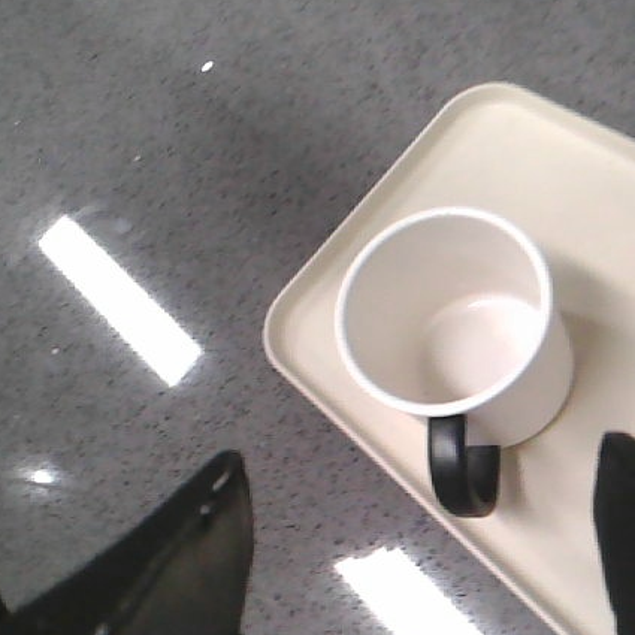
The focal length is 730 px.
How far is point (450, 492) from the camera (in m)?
0.291
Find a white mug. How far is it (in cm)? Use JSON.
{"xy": [451, 332], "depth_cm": 39.4}
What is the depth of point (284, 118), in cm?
50.8
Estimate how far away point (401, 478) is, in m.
0.357
